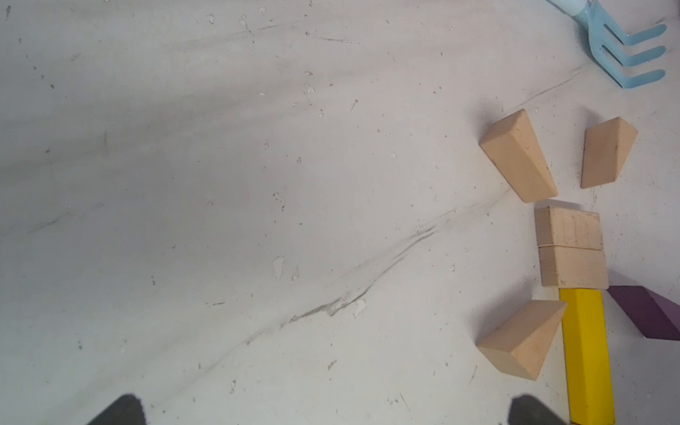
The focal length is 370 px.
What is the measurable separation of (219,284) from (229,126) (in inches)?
3.31

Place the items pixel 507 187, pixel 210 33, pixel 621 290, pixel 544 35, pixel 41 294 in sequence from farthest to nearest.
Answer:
pixel 544 35
pixel 621 290
pixel 507 187
pixel 210 33
pixel 41 294

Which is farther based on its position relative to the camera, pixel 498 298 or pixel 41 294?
pixel 498 298

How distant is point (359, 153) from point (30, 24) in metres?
0.187

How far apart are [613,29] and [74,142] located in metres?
0.493

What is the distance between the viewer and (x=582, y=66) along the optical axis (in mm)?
368

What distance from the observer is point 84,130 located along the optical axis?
181 mm

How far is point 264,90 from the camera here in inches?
8.85

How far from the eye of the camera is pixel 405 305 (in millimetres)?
241

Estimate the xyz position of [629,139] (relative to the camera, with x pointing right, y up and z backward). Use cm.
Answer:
(25.1, 6.0, -32.8)

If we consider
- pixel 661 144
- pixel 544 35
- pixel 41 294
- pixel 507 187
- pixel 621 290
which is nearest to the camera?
pixel 41 294

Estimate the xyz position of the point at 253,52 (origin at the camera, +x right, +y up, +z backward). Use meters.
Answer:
(-0.053, 0.093, -0.226)

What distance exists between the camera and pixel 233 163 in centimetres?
20.9

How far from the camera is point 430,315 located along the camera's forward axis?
9.76 inches

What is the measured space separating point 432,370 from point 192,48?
0.774 ft

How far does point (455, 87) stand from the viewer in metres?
0.292

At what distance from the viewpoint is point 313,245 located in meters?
0.222

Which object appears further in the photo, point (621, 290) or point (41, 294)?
point (621, 290)

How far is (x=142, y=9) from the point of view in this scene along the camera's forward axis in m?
0.202

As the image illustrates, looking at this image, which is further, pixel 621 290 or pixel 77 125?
pixel 621 290

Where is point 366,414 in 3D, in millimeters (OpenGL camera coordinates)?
(15, -110, -218)

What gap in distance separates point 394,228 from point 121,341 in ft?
0.540

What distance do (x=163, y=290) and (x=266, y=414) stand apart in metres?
0.081
